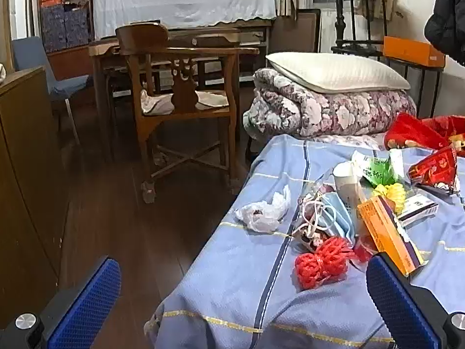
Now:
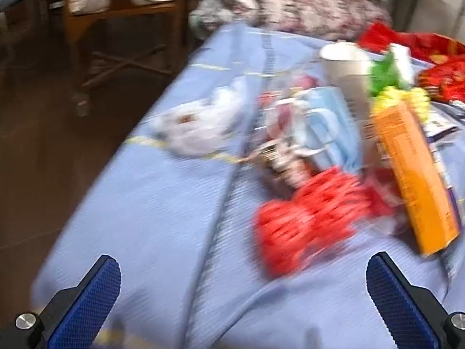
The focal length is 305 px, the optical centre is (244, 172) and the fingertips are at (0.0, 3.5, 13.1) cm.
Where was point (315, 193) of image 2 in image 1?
[325, 248]
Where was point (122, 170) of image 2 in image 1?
[219, 240]
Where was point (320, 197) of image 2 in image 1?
[327, 250]
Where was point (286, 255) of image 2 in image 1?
[311, 278]
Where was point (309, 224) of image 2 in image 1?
[322, 262]
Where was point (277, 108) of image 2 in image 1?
[308, 205]
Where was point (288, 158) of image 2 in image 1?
[313, 232]
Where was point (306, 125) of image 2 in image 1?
[322, 214]
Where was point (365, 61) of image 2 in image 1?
[357, 174]
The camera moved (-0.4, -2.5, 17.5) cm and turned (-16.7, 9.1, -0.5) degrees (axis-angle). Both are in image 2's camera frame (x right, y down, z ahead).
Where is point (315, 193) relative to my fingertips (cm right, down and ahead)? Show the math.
Match in image 1: (325, 248)
Lens distortion: too large to triangulate
Depth by eye ≈ 17.0 cm
Right of the camera = (x − centre x) × depth ÷ focal length = (315 − 244) × 17.0 ÷ 305 = 4.0 cm
Down from the camera = (y − centre y) × depth ÷ focal length = (193 − 172) × 17.0 ÷ 305 = 1.2 cm
Offset = (right, down, depth) − fingertips = (4.0, 1.2, 17.0) − (0.0, 3.5, 13.1) = (4.0, -2.3, 3.9) cm
If I closed now, would that point be between the fingertips? no
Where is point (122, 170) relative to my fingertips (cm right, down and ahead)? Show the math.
Match in image 1: (219, 240)
Lens distortion: too large to triangulate
Depth by eye ≈ 21.5 cm
Right of the camera ≈ -9.1 cm
Down from the camera ≈ -0.2 cm
Offset = (right, down, depth) − fingertips = (-9.1, -0.2, 21.5) − (0.0, 3.5, 13.1) = (-9.1, -3.7, 8.4) cm
If I closed now, would that point be between the fingertips? no
